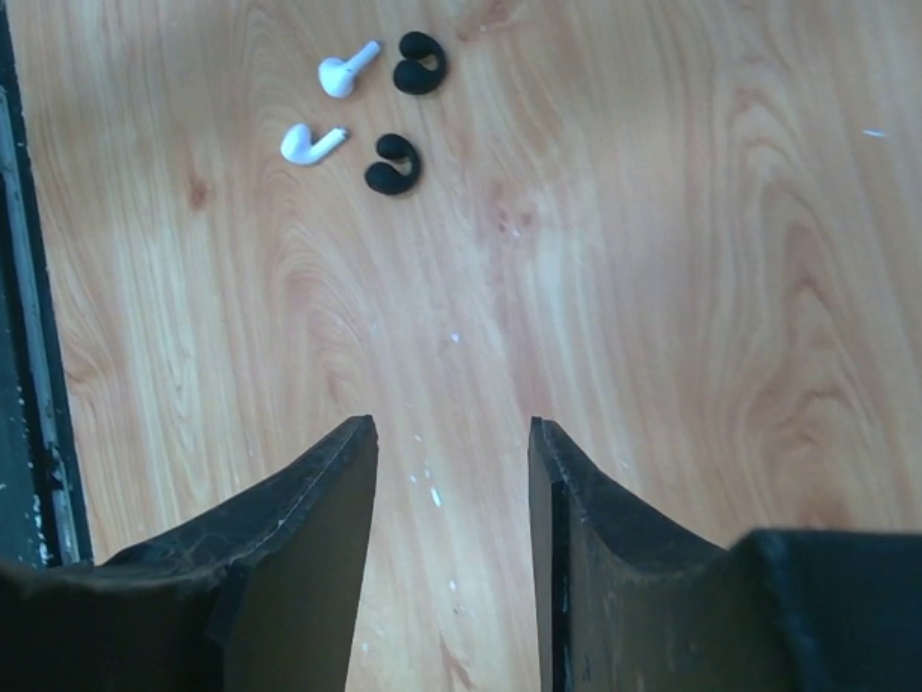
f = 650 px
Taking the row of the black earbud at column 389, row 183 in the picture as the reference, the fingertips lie below it.
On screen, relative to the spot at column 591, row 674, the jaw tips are higher.
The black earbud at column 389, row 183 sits 7in from the gripper's fingertips.
